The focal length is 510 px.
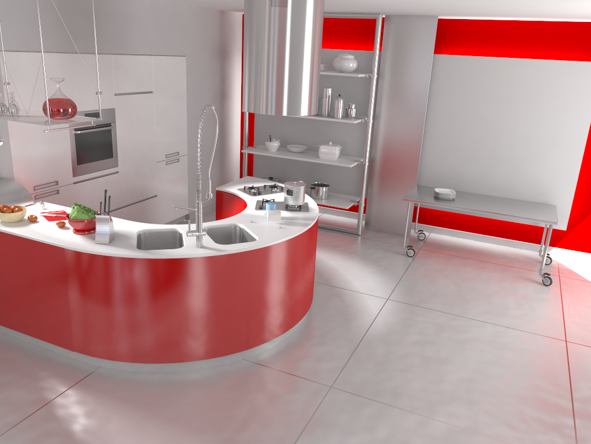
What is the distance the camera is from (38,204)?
4.09m

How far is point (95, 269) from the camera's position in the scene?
327 cm

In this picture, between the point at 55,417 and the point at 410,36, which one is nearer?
the point at 55,417

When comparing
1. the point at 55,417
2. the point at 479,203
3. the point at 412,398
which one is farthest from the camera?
the point at 479,203

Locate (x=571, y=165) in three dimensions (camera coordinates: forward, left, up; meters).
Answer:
(5.55, -2.99, 0.62)

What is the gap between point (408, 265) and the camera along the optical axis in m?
5.58

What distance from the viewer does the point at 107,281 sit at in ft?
10.8

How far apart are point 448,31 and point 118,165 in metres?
4.02

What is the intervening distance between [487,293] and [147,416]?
3.39 meters

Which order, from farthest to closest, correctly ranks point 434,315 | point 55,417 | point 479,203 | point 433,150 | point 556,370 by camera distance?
point 433,150 → point 479,203 → point 434,315 → point 556,370 → point 55,417

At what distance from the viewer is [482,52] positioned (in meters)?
5.88

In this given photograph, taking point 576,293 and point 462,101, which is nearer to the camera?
point 576,293

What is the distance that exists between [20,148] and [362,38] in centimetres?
415

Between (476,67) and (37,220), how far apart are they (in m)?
4.67

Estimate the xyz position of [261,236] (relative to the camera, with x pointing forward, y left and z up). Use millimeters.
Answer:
(3641, 240, -105)

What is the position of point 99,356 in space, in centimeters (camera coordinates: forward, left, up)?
(348, 133, -92)

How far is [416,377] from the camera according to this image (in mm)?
3623

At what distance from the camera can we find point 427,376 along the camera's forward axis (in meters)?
3.64

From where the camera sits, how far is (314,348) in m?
3.91

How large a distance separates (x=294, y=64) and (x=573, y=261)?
13.7ft

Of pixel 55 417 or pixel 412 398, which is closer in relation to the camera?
pixel 55 417

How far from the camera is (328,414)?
126 inches

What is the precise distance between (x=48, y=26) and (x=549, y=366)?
4.83 metres
